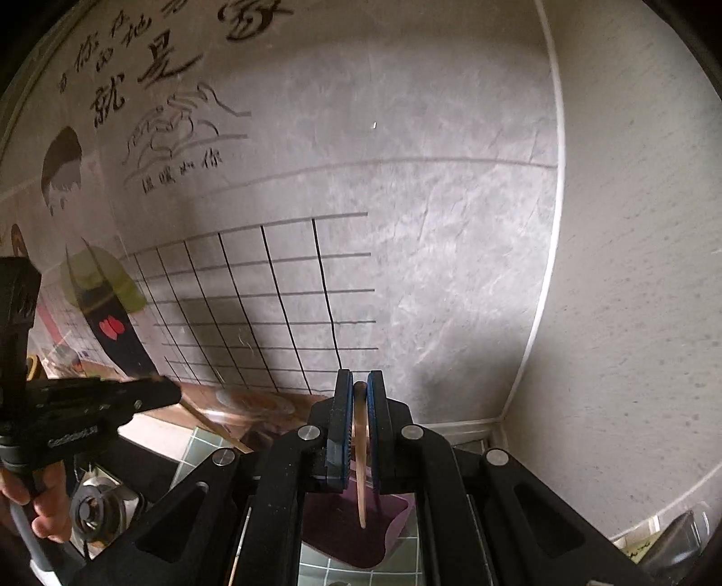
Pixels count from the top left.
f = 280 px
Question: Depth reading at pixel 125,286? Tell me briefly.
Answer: The depth of pixel 125,286 is 0.241 metres.

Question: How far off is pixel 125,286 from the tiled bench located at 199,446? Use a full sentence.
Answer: Measured in 3D, the distance from the tiled bench located at 199,446 to pixel 125,286 is 0.265 metres.

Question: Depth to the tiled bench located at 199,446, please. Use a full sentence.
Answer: The distance from the camera to the tiled bench located at 199,446 is 0.342 metres.

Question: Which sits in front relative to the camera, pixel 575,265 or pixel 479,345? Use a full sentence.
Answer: Of pixel 575,265 and pixel 479,345, the one in front from the camera's view is pixel 575,265.

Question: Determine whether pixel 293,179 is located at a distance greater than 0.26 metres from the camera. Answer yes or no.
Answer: No

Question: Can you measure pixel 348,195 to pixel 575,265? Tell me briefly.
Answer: The straight-line distance between pixel 348,195 and pixel 575,265 is 0.168 metres.

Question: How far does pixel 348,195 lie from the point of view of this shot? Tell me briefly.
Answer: By my estimate, pixel 348,195 is 0.176 metres from the camera.

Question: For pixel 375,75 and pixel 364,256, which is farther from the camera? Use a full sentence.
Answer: Seen from the camera, of pixel 375,75 and pixel 364,256 the further one is pixel 364,256.

